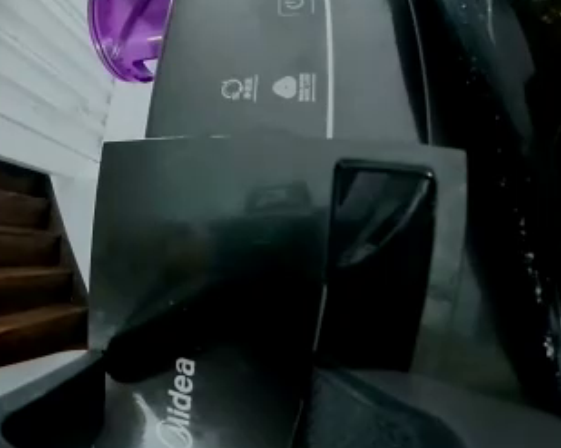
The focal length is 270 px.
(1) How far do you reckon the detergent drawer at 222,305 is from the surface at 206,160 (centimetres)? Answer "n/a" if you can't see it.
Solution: 4.6
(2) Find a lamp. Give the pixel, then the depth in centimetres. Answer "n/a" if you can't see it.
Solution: n/a
